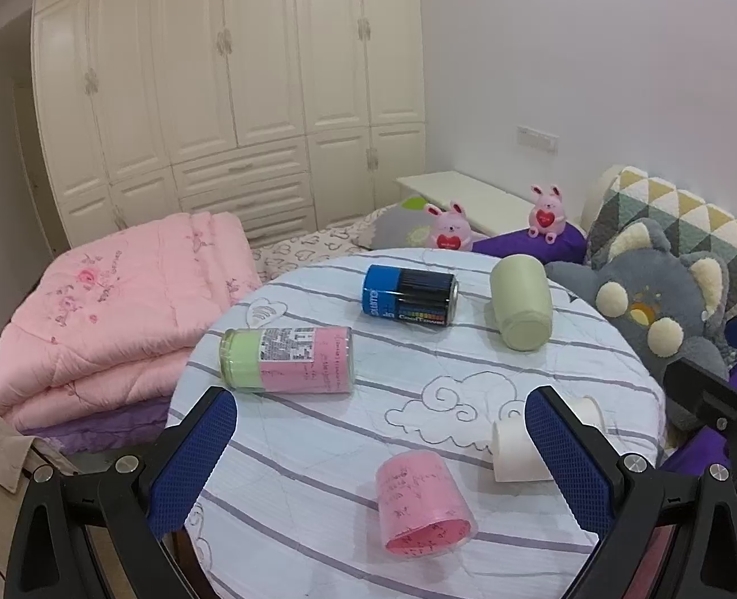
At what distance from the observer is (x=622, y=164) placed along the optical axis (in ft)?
3.016

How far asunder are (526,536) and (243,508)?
22.7cm

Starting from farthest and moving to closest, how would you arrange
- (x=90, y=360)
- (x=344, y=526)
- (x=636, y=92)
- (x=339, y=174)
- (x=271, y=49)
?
(x=339, y=174), (x=271, y=49), (x=636, y=92), (x=90, y=360), (x=344, y=526)

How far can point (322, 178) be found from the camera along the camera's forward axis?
198.2cm

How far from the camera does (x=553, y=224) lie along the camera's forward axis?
88.1 centimetres

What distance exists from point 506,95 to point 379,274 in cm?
142.6

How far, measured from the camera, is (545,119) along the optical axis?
3.864ft

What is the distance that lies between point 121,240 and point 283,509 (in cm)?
137.2

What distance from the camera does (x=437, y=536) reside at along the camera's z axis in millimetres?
202

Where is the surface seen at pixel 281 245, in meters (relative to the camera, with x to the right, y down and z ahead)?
(-0.422, -0.258, 1.636)

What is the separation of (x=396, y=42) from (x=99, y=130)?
178.4 cm

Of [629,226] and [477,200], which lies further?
[477,200]

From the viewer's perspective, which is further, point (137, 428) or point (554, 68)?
point (554, 68)

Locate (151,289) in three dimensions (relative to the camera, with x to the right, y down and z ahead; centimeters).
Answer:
(-62.5, -2.4, 87.0)

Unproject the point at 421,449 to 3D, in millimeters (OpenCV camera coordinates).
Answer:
(46, 133, 288)

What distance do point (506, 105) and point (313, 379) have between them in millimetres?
1582

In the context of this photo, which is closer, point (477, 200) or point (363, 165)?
point (477, 200)

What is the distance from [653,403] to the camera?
0.909ft

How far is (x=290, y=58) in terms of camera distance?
5.026 feet

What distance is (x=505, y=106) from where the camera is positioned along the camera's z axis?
1.365m

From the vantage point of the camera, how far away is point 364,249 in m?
1.522

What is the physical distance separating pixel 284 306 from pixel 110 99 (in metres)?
1.820

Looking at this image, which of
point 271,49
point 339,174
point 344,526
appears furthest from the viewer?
point 339,174
